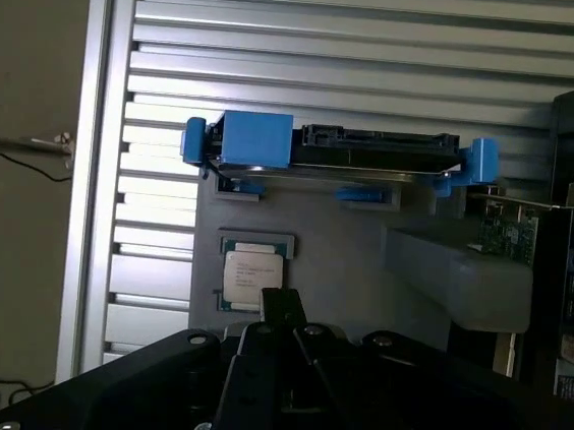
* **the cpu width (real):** 4.3 cm.
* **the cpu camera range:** 28.5 cm.
